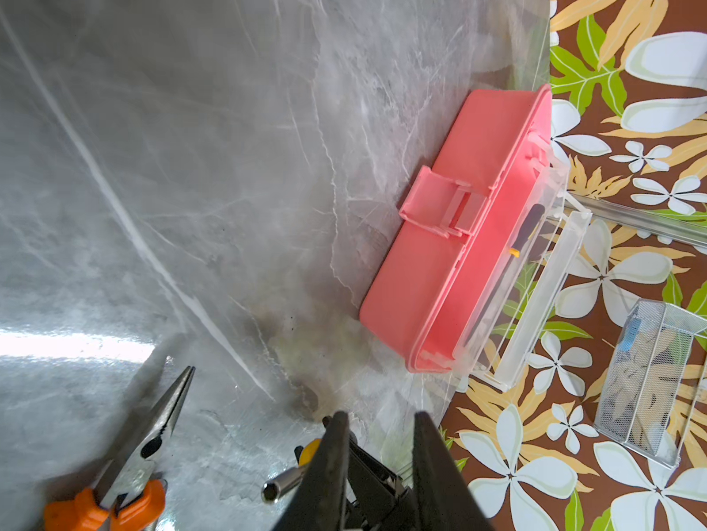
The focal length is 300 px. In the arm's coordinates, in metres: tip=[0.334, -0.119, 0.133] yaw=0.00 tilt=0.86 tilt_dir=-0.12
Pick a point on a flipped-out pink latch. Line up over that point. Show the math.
Flipped-out pink latch: at (442, 205)
Where the gripper would land: (203, 278)
Error right in the image ≈ 0.185 m
Error up in the image ≈ -0.006 m, after correcting for the viewing angle (in raw pixels, the point is above the landing spot)
Image right, in the arm's axes = (cos(yaw), sin(yaw)) = (cos(0.00), sin(0.00)) = (1.000, 0.000)
Image up, in the arm's axes = (-sin(yaw), cos(yaw)) = (0.000, 1.000)
Move = error right × image right + error up × image up = 0.185 × (1.000, 0.000) + (-0.006) × (0.000, 1.000) = (0.185, -0.006) m
New position = tip + move = (0.334, -0.119) + (0.185, -0.006) = (0.519, -0.125) m
Distance to move = √(0.185² + (-0.006)²) = 0.185 m
Already lined up (within 0.02 m)? 0.185 ≥ 0.02, so no
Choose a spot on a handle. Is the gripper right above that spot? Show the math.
Handle: at (77, 515)
Where the gripper would land: (203, 278)
Error right in the image ≈ -0.085 m
Error up in the image ≈ -0.077 m
Image right, in the arm's axes = (cos(yaw), sin(yaw)) = (cos(0.00), sin(0.00)) = (1.000, 0.000)
Image up, in the arm's axes = (-sin(yaw), cos(yaw)) = (0.000, 1.000)
Move = error right × image right + error up × image up = -0.085 × (1.000, 0.000) + (-0.077) × (0.000, 1.000) = (-0.085, -0.077) m
New position = tip + move = (0.334, -0.119) + (-0.085, -0.077) = (0.249, -0.196) m
Distance to move = √((-0.085)² + (-0.077)²) = 0.115 m
Lined up (within 0.02 m)? 0.115 ≥ 0.02, so no
